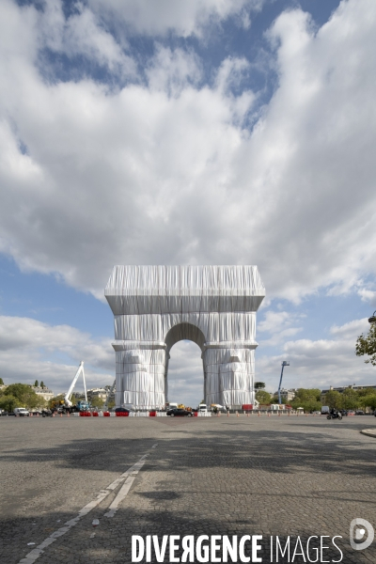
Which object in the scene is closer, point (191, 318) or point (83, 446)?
point (83, 446)

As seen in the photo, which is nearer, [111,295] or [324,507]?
[324,507]

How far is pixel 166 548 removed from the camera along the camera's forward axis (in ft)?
13.0

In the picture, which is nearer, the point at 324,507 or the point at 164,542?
the point at 164,542

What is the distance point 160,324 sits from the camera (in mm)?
55750

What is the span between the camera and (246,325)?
55906mm

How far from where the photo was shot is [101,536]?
421 cm

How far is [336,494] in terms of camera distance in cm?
609

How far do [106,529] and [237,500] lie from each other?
190 cm

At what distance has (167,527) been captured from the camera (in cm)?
445

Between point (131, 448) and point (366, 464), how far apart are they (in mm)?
6049

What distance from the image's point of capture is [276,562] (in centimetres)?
363

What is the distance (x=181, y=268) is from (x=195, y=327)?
29.1ft

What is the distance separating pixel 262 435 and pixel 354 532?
12932 millimetres

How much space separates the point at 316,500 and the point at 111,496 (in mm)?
2625

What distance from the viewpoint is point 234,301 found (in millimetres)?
55375

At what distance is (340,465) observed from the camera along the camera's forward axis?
9023 mm

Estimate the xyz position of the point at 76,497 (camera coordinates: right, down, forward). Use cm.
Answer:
(-145, 281, 590)

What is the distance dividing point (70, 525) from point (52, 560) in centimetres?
96

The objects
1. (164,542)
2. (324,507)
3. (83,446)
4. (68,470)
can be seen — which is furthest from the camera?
(83,446)

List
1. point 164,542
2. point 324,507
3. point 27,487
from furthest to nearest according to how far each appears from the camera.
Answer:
point 27,487 → point 324,507 → point 164,542

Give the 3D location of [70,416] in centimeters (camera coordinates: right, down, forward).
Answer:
(-1198, 1381, 4631)

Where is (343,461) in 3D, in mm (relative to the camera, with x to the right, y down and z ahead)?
(3367, 3875, 9789)
